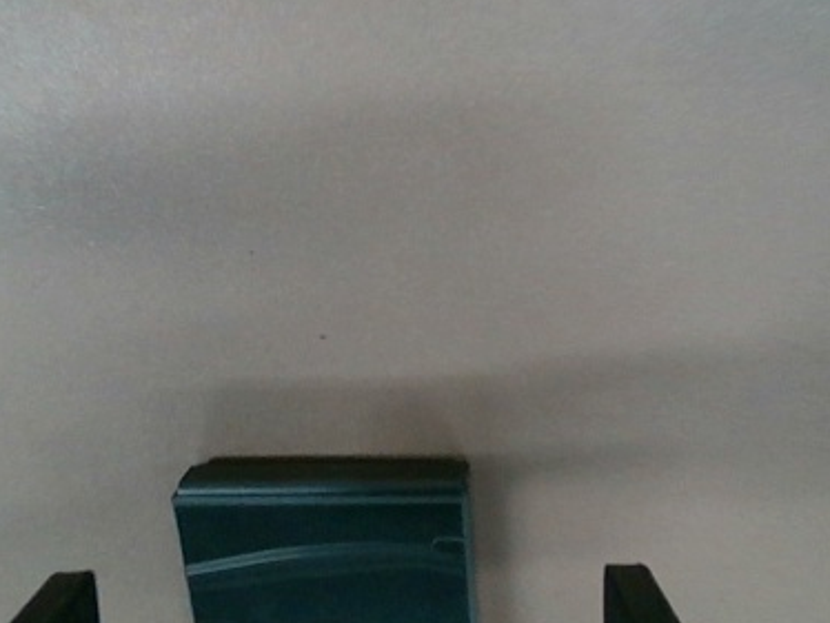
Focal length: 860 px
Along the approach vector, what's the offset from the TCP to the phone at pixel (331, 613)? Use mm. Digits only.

36

